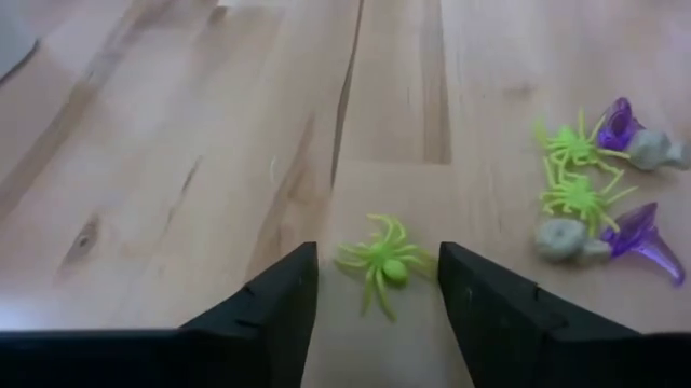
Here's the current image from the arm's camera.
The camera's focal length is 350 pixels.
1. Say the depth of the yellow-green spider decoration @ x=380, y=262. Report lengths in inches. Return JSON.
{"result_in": 4.4}
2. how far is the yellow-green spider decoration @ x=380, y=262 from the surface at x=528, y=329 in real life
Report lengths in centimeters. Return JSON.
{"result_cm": 5.3}
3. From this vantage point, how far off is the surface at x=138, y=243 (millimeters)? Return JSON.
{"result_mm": 120}
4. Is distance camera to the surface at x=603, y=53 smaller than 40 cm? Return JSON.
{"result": true}
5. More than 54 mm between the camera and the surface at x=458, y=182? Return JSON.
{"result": true}
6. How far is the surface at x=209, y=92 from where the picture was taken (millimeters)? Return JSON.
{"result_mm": 161}
